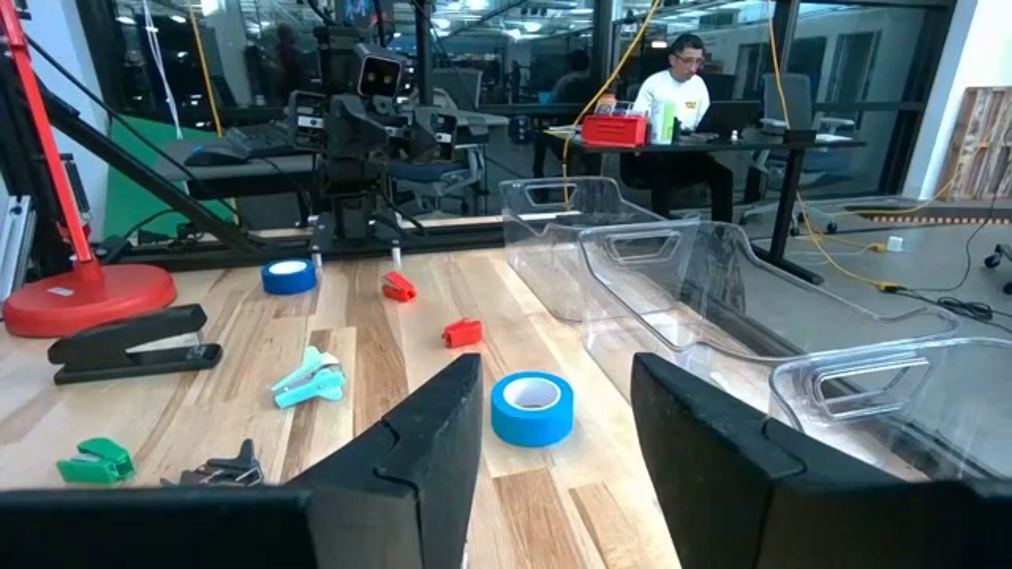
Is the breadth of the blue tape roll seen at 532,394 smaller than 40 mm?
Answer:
no
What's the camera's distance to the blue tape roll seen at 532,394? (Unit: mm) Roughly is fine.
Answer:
384 mm
